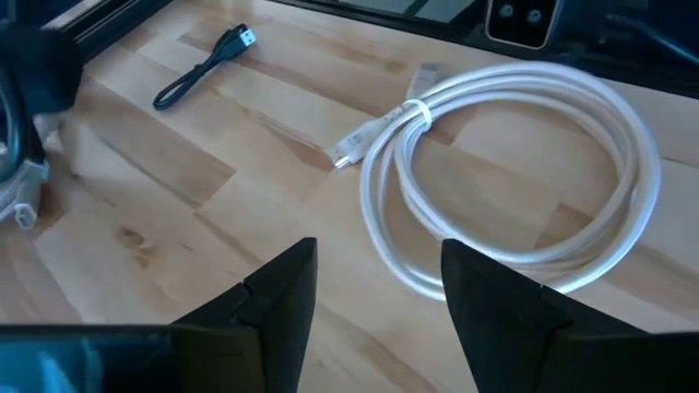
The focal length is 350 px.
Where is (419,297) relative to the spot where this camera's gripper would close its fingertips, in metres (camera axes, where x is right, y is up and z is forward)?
(0.024, -0.030, 0.071)

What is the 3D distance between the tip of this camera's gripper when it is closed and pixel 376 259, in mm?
88

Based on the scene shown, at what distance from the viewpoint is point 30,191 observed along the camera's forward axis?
0.279 metres

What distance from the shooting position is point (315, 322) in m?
0.185

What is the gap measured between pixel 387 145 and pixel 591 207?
0.118 metres

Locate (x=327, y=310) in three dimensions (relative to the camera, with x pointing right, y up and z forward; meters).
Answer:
(-0.013, -0.058, 0.187)

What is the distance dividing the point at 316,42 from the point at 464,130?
0.180 metres

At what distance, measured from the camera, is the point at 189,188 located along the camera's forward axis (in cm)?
26.1

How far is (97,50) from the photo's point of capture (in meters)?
0.426

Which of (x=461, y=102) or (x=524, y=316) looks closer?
(x=524, y=316)

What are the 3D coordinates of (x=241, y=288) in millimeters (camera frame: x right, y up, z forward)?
(-22, -18, 72)

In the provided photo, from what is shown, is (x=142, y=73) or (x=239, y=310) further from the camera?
(x=142, y=73)

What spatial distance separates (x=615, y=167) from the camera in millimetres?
195

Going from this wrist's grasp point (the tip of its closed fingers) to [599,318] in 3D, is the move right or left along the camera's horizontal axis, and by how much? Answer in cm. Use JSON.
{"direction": "right", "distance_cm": 3.4}

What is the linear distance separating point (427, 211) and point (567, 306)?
12.0cm

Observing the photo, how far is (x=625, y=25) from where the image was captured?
21.2 cm

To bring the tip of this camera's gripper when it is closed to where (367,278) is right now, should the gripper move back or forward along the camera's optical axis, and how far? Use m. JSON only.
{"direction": "forward", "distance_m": 0.082}

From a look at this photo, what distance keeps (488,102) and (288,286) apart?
21.7 cm

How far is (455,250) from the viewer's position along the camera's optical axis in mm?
97

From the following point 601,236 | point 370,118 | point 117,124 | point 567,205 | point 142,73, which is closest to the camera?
point 601,236

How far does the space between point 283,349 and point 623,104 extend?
0.197 meters

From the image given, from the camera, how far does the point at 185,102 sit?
32.7cm

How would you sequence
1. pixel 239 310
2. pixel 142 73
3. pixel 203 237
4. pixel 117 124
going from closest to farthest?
pixel 239 310, pixel 203 237, pixel 117 124, pixel 142 73

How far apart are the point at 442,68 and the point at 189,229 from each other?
221mm

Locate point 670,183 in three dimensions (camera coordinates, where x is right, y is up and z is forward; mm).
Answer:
(168, 9, 184)

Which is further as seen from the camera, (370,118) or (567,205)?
(370,118)

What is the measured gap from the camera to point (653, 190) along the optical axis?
0.160 meters
